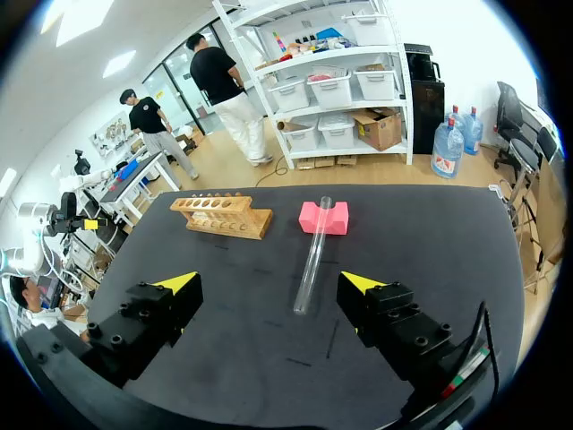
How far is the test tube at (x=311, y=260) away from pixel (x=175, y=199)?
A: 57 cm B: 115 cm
A
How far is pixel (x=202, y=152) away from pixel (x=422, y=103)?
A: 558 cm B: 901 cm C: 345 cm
C
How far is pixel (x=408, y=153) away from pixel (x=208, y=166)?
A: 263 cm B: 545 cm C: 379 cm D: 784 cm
A
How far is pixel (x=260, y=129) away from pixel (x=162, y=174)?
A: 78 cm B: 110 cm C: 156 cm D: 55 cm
B
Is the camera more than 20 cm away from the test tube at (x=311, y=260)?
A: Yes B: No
A
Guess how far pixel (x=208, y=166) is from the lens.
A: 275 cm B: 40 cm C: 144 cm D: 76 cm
A
